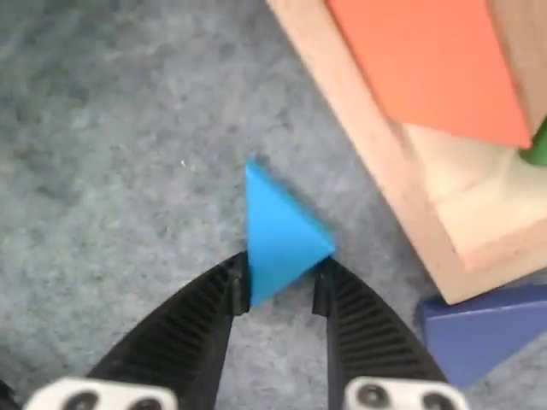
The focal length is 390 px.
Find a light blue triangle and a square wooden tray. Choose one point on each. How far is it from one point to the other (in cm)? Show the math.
Light blue triangle: pixel (282, 235), depth ≈ 10.5 cm
Square wooden tray: pixel (395, 184), depth ≈ 9.7 cm
Gap in the image plane ≈ 3.1 cm
Depth gap = 10.5 - 9.7 = 0.8 cm
Total distance = sqrt(gap in the image plane^2 + depth gap^2) = sqrt(3.1^2 + 0.8^2) = 3.2 cm
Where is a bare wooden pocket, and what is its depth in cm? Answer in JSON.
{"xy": [479, 206], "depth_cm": 10.4}
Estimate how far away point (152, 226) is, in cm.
11.6
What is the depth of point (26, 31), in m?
0.091
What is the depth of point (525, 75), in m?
0.082
